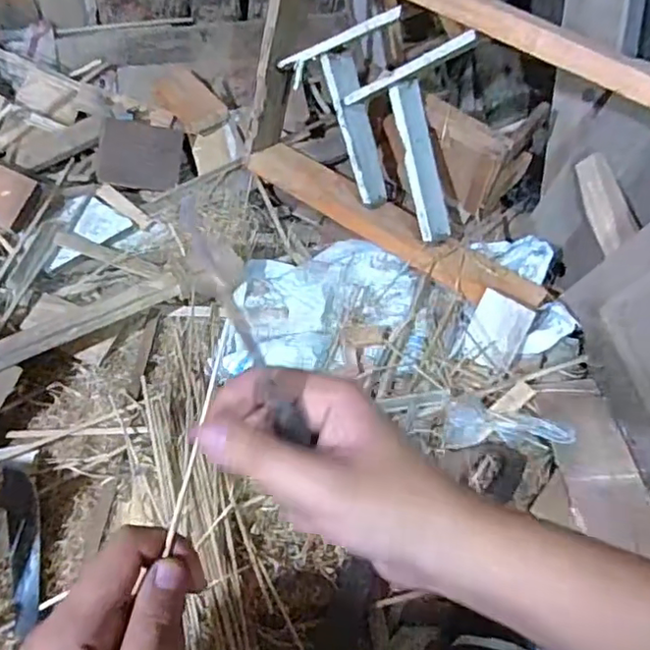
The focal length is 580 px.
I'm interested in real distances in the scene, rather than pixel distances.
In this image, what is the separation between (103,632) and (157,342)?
757mm

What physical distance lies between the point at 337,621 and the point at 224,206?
73.9cm

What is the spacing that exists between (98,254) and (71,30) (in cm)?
57.0

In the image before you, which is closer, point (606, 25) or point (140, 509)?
point (140, 509)

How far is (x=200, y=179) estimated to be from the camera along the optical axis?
1.17 metres

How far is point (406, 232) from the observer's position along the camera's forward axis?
1.03 m

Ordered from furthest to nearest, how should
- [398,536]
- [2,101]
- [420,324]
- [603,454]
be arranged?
1. [2,101]
2. [420,324]
3. [603,454]
4. [398,536]

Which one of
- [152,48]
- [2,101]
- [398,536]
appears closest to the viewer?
[398,536]

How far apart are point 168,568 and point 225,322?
2.470 feet

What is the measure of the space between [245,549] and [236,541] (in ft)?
0.05

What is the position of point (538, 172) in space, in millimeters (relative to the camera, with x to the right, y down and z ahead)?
(428, -307, 1199)

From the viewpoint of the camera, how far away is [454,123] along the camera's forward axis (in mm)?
1003

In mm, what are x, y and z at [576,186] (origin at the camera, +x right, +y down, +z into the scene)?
(437, -242, 1043)

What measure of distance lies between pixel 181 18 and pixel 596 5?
2.794ft

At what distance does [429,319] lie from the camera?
989 millimetres

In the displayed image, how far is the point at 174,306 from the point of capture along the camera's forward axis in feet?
3.29

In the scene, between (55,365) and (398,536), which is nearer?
(398,536)

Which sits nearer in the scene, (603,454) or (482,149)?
(603,454)

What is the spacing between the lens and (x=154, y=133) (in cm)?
113.0

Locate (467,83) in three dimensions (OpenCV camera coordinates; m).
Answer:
(0.328, -0.557, 1.368)

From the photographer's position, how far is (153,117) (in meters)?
1.19

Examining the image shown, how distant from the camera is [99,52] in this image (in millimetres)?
1238

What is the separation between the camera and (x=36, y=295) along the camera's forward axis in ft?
3.25
